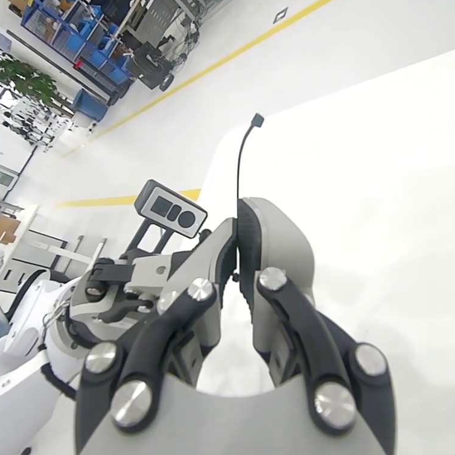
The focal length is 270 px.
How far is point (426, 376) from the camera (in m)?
0.234
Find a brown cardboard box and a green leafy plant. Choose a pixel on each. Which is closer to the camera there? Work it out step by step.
Brown cardboard box: at (1, 230), depth ≈ 236.0 cm
Green leafy plant: at (1, 69), depth ≈ 435.4 cm
Compare the depths: 236.0 < 435.4
Closer: brown cardboard box
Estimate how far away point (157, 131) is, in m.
3.097
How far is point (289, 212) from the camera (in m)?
0.420
